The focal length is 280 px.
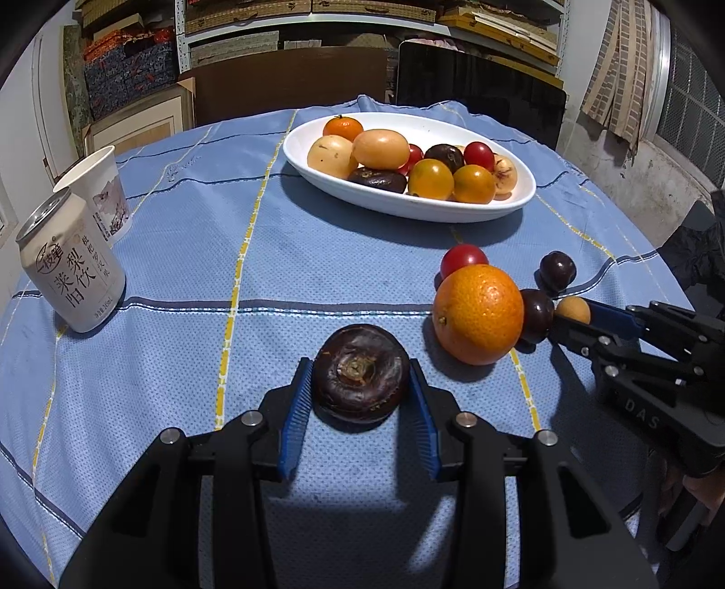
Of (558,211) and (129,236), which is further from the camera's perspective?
(558,211)

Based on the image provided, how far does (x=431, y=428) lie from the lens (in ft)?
0.25

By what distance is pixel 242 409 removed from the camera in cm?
11.4

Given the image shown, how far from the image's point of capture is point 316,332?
0.14 meters

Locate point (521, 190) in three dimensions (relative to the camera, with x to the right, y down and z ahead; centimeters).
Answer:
(15.5, -10.3, 21.7)

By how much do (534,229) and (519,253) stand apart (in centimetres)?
5.6

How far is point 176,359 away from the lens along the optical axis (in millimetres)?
126

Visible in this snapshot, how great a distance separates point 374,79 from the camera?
3.008 ft

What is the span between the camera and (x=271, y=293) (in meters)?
0.16

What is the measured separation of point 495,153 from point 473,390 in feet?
0.73

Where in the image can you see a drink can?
[69,267]

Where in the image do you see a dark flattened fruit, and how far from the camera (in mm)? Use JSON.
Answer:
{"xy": [361, 373], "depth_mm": 107}

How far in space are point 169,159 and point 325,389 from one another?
0.42m

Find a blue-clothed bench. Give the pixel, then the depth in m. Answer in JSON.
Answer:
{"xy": [181, 253], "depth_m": 0.176}

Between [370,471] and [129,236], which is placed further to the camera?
[129,236]

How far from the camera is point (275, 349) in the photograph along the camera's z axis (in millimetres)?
135

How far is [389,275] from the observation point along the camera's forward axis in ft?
0.56

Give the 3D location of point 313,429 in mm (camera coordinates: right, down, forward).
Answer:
(-20, 58, 112)

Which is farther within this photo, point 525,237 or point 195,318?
point 525,237

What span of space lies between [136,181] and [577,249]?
1.753 feet
